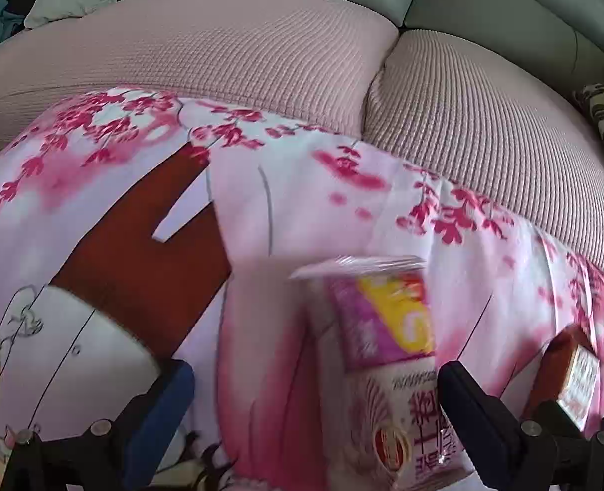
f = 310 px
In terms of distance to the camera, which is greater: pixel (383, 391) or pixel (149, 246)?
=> Given pixel (383, 391) and pixel (149, 246), the farther one from the lens is pixel (149, 246).
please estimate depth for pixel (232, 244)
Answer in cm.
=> From the viewpoint of this photo, pixel (232, 244) is 14.1 centimetres away.
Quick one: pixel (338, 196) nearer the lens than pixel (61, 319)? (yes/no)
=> no
